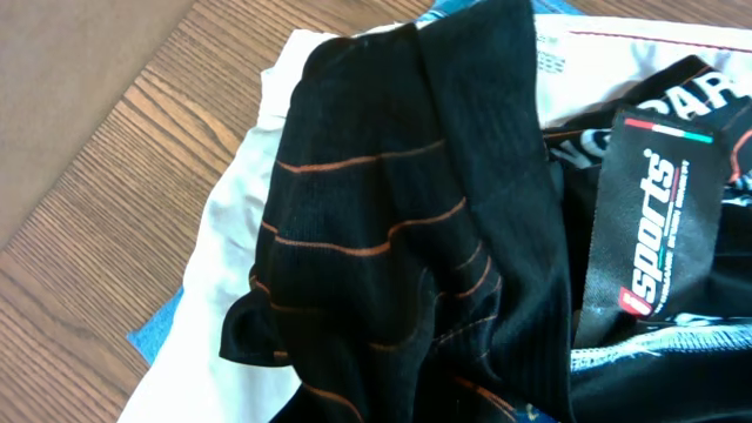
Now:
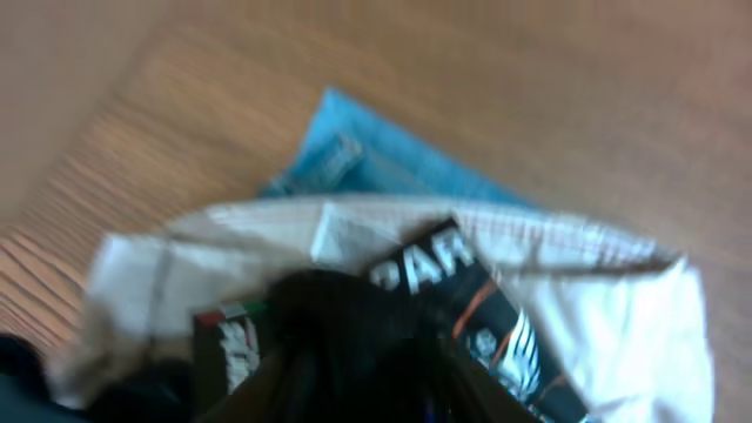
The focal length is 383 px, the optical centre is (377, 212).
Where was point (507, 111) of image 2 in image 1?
out of view
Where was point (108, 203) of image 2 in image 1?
[234, 49]
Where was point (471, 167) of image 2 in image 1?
hidden
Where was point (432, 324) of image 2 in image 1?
moved
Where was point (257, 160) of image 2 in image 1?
[383, 14]
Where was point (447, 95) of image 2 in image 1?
out of view
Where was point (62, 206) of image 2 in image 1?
[190, 49]
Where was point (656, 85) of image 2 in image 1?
out of view
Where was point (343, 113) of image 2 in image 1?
out of view
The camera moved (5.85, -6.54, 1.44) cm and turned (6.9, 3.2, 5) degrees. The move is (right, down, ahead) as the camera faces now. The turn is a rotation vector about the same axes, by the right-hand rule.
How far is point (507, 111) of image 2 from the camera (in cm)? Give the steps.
In image 1: out of view, so can't triangulate
Estimated depth ≈ 24.6 cm
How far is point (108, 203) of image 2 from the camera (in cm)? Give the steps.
In image 1: (234, 49)
Lens distortion: small
Corrected for the turn = (234, 49) rotated by (-6.9, -3.2, -5) degrees = (204, 111)
Parallax in x = 204 - 108 = 96 px
Pixels from centre = 204 - 377 = -173 px
Depth = (focal length * move right - pixels from centre * move ahead) / parallax = (383 * 5.85 - (-173) * 1.44) / 96 = (2240.55 - (-249.12)) / 96 = 2489.67 / 96 = 25.9 cm
